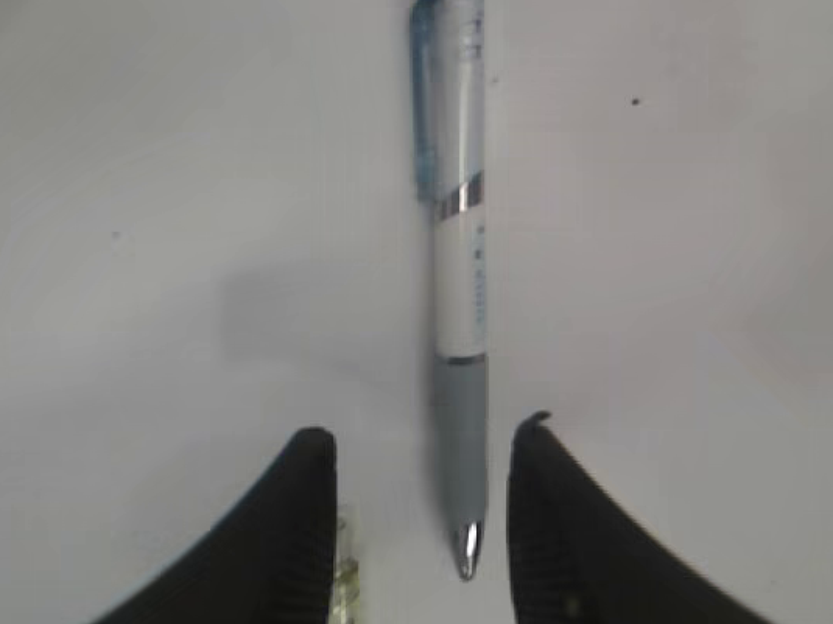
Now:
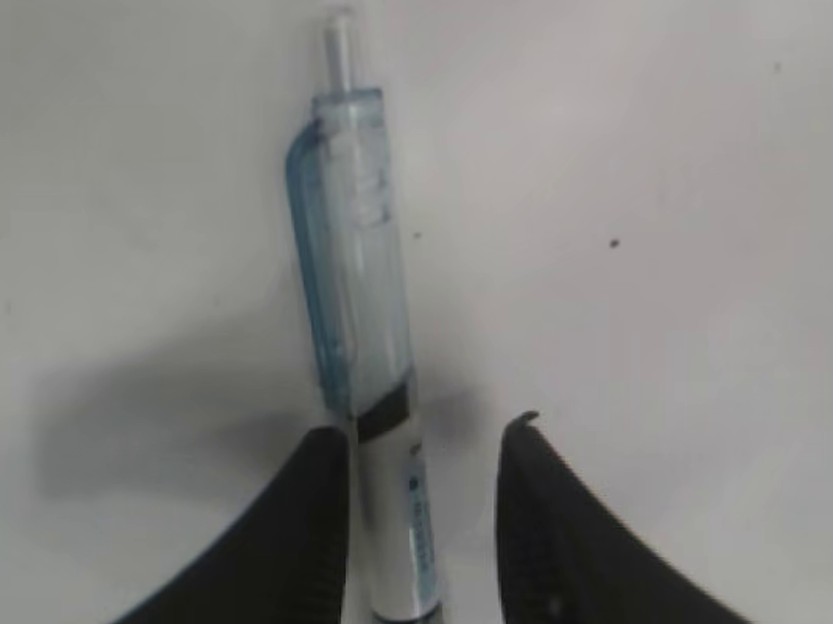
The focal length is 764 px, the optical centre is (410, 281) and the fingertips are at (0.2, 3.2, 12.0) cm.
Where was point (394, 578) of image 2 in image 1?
[455, 322]
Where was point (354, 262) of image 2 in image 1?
[452, 85]
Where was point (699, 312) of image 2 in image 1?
[697, 159]
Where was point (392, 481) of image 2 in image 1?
[461, 249]
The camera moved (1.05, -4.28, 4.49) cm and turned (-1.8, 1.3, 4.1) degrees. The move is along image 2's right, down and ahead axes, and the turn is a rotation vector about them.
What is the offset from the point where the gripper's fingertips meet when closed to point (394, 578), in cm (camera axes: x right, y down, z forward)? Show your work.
In image 1: (455, 322)
Lens distortion: small
With the camera's turn undone = (455, 322) rotated by (1.8, -1.3, -4.1) degrees = (440, 295)
Disparity in y = 295 - 578 = -283 px
Pixels from centre = 295 - 281 = 14 px
Depth = (focal length * move down - pixels from centre * move ahead) / disparity = (764 * (-4.28) - 14 * 4.49) / (-283) = (-3269.92 - 62.86) / (-283) = -3332.78 / (-283) = 11.8 cm
Right of the camera = (x - centre x) * depth / focal length = (394 - 410) * 11.8 / 764 = -0.2 cm
Down from the camera = (y - centre y) * depth / focal length = (578 - 281) * 11.8 / 764 = 4.6 cm
From the fingertips = (right, down, depth) - fingertips = (-0.2, 4.6, 11.8) - (0.2, 3.2, 12.0) = (-0.4, 1.4, -0.2) cm
Would closing now pinch that exact spot? maybe
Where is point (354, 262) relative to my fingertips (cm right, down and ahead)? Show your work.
In image 1: (452, 85)
Lens distortion: small
With the camera's turn undone = (452, 85) rotated by (1.8, -1.3, -4.1) degrees = (420, 57)
Disparity in y = 57 - 262 = -205 px
Pixels from centre = 57 - 281 = -224 px
Depth = (focal length * move down - pixels from centre * move ahead) / disparity = (764 * (-4.28) - (-224) * 4.49) / (-205) = (-3269.92 - (-1005.76)) / (-205) = -2264.16 / (-205) = 11.0 cm
Right of the camera = (x - centre x) * depth / focal length = (354 - 410) * 11.0 / 764 = -0.8 cm
Down from the camera = (y - centre y) * depth / focal length = (262 - 281) * 11.0 / 764 = -0.3 cm
From the fingertips = (right, down, depth) - fingertips = (-0.8, -0.3, 11.0) - (0.2, 3.2, 12.0) = (-1.0, -3.5, -1.0) cm
Would closing now pinch that exact spot? no
